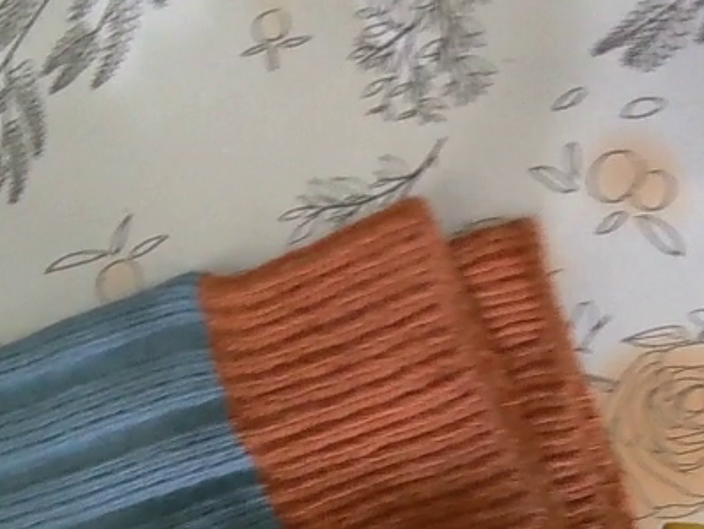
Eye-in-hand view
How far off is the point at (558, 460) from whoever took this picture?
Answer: 10.0 cm
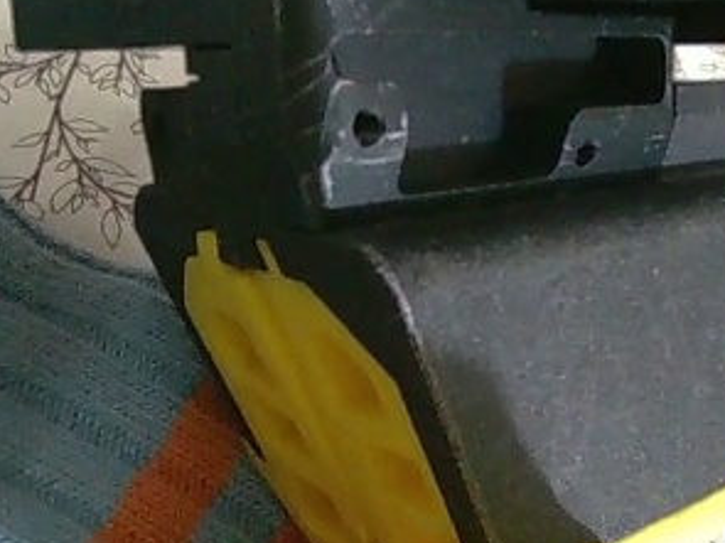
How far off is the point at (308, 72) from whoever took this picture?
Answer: 7.2 cm
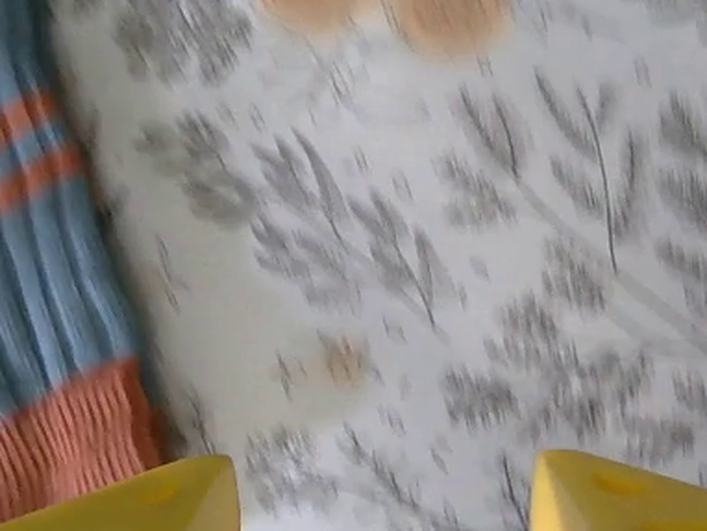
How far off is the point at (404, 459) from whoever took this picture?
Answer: 18.7 cm
